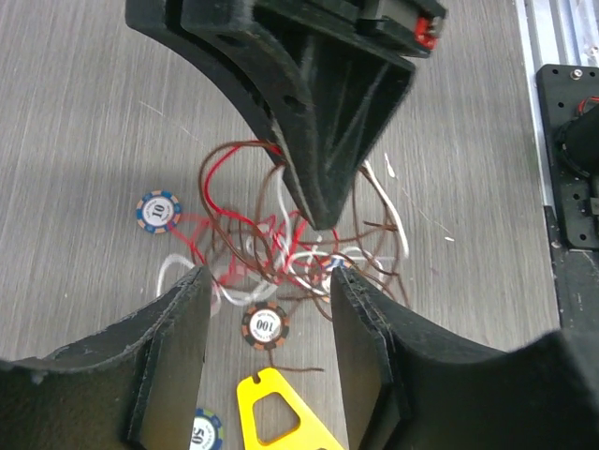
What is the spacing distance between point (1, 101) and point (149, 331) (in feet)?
1.384

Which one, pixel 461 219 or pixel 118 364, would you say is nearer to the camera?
pixel 118 364

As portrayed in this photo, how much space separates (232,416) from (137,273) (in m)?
0.145

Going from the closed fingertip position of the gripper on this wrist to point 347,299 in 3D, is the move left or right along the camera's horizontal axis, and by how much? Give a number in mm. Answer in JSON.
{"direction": "right", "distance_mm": 22}

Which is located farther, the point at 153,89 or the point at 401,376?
the point at 153,89

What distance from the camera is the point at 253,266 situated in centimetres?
35.8

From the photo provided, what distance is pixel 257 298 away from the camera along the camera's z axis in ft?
1.153

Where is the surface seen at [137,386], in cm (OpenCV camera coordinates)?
(-2.7, 2.6, 6.5)

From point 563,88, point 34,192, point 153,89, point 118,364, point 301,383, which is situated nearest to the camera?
point 118,364

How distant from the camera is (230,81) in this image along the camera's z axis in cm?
13.9

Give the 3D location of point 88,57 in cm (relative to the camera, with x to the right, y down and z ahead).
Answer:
(-21.7, -17.2, 40.5)

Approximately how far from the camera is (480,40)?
45.3 cm

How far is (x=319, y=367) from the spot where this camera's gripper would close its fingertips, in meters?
0.217

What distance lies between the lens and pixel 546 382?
38 millimetres

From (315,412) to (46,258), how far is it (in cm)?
26.7

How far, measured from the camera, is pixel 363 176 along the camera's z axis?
0.395 metres

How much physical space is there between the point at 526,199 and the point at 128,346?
41.6 centimetres

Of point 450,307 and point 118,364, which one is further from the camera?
point 450,307

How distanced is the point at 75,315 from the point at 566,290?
43.8cm

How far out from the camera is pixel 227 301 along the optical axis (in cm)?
34.8

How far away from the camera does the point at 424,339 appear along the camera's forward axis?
8.1cm

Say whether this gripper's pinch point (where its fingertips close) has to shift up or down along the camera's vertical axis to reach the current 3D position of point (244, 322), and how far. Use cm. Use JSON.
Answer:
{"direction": "down", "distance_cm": 6.4}

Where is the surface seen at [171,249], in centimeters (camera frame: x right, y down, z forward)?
(-11.4, 2.2, 35.7)

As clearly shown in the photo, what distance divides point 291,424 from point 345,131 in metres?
0.257

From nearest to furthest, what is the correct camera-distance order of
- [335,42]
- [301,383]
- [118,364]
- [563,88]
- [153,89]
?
[118,364] < [335,42] < [301,383] < [153,89] < [563,88]

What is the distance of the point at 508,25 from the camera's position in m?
0.462

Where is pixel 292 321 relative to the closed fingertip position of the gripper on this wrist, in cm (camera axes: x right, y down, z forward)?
(0.2, 6.4, 19.9)
